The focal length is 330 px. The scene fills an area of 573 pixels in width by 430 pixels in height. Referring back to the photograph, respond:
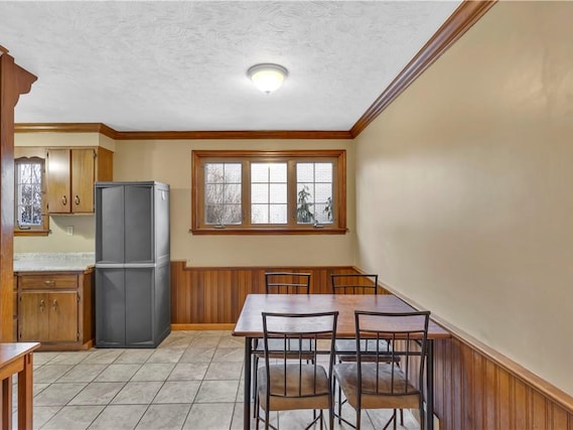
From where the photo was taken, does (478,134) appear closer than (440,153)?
Yes

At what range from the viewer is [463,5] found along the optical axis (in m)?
1.77

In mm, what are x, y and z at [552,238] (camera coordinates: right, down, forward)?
(1005, 87, 1286)

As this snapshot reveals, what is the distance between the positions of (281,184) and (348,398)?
9.75 feet

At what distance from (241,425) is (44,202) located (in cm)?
352

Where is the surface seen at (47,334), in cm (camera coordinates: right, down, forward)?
(-264, 132, 355)

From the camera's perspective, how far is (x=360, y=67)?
253 centimetres

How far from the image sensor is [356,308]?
2.56 m

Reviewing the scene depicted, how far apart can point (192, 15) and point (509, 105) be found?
1.67 m

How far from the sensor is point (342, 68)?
2535 mm

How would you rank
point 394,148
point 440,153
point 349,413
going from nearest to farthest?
point 440,153, point 349,413, point 394,148

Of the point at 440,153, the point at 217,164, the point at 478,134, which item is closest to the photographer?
the point at 478,134

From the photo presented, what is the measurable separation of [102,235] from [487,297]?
12.3ft

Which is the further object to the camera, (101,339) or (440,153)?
(101,339)

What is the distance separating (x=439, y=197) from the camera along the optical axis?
2.15 m

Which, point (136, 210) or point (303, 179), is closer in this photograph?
point (136, 210)

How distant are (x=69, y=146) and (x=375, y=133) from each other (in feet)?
11.8

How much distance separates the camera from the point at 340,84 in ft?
9.31

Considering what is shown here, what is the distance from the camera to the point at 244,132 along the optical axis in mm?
4365

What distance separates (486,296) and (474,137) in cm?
82

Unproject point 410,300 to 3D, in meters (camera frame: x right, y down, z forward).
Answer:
(0.96, 0.67, 2.61)

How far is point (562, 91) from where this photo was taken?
1.24m

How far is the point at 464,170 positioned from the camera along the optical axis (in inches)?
73.4
